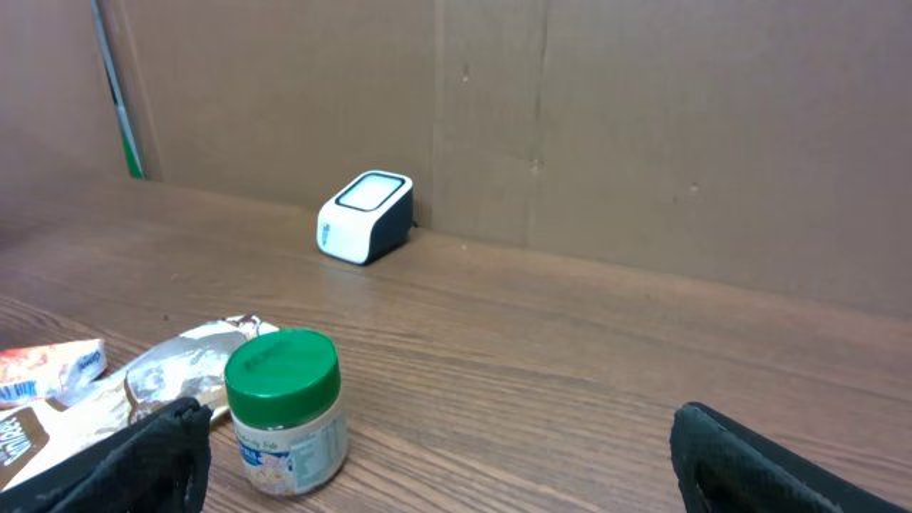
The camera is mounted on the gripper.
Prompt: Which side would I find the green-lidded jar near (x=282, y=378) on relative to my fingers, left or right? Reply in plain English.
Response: Left.

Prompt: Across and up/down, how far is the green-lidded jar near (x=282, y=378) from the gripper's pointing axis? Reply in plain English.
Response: Shift 9.8 cm left and 10.3 cm down.

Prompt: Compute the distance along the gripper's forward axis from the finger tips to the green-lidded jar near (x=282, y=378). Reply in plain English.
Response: The green-lidded jar near (x=282, y=378) is 13.8 cm ahead.

